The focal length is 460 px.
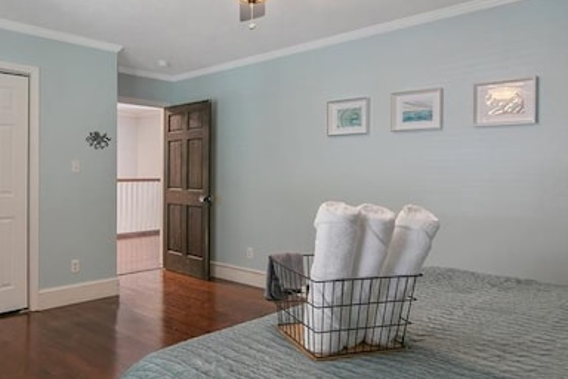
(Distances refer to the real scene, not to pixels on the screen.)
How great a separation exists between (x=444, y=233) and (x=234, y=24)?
7.90 ft

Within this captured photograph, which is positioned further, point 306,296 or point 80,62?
point 80,62

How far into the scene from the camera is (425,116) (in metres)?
3.88

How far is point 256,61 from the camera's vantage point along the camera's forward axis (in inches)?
194

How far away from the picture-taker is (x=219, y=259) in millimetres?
5330

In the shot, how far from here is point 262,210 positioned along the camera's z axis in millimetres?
4939

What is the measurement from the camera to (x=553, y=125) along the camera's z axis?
11.0 feet

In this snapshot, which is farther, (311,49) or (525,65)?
(311,49)

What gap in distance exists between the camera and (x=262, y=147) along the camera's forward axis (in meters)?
4.94

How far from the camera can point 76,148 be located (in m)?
4.11

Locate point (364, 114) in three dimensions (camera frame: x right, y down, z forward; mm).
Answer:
(694, -663, 4199)

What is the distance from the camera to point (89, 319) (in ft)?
12.0

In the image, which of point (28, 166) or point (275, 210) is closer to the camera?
point (28, 166)

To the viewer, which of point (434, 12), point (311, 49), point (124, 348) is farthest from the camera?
point (311, 49)

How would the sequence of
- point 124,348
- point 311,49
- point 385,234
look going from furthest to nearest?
point 311,49 > point 124,348 > point 385,234

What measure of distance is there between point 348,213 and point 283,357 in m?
0.35

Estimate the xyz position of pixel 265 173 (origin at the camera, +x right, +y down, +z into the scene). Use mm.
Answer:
(-216, -165, 4910)

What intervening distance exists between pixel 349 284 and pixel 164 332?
272cm

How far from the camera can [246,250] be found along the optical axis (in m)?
5.08

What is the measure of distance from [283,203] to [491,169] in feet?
6.40

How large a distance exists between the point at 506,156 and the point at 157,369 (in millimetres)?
3219

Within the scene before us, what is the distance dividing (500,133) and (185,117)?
11.1 feet

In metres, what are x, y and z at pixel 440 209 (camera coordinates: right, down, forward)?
(1.21, 0.16, 3.82)
